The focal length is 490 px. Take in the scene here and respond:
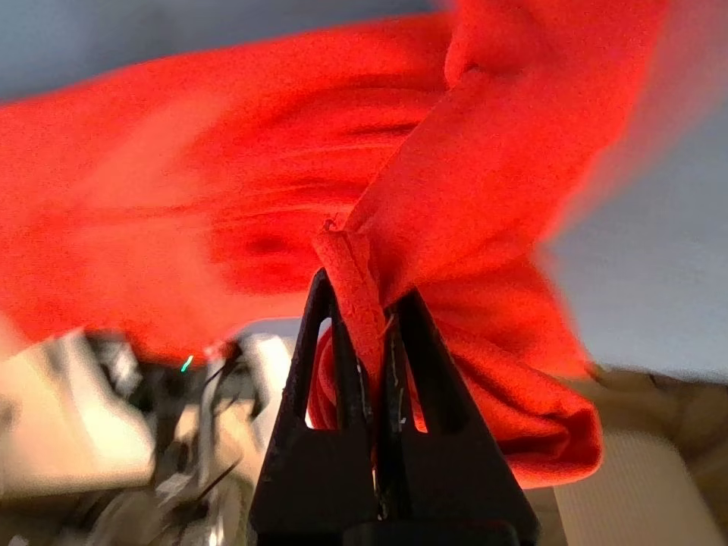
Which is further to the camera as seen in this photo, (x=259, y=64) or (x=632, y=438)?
(x=632, y=438)

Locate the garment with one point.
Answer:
(356,280)

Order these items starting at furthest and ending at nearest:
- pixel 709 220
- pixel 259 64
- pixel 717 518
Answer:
pixel 717 518
pixel 709 220
pixel 259 64

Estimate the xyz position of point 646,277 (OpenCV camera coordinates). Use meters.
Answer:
(0.176, 0.003, 0.322)

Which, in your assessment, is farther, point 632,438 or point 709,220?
point 632,438

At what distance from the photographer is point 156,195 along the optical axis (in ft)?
0.839

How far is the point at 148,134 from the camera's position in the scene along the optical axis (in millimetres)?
230

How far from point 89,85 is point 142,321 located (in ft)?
0.536

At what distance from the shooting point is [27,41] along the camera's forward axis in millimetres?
223

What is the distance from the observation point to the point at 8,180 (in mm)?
251

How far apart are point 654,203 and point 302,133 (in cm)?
20.1

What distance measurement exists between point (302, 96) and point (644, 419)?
1.091 m

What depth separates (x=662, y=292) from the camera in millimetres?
329

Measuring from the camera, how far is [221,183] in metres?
0.249

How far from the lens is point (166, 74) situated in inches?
8.83

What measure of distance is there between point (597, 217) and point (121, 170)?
0.266m

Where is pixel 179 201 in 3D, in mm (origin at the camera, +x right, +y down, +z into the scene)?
(-101, -39, 258)

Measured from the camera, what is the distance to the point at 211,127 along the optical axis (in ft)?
0.741
